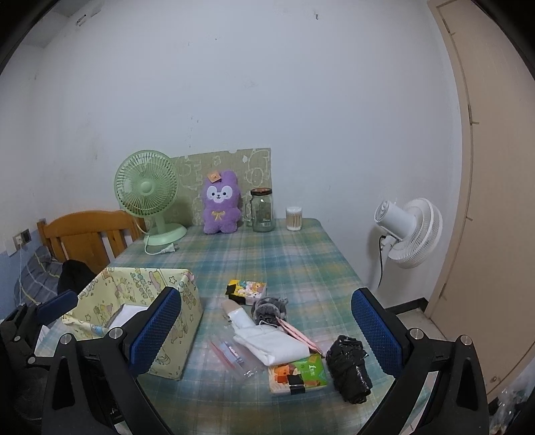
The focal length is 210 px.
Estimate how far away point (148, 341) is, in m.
0.067
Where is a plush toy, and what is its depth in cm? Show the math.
Position in the image: (221, 213)
Endpoints: (204, 202), (238, 201)
Size in pixels = sqrt((238 - 204)**2 + (202 - 201)**2) = 34 px
Actual size ~ 12.4 cm
Distance from the camera = focal length * actual size / size in pixels = 210 * 12.4 / 34 = 76.6 cm
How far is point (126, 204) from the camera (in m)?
0.549
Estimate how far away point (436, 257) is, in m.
0.957
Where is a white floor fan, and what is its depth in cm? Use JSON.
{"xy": [413, 228], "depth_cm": 63.8}
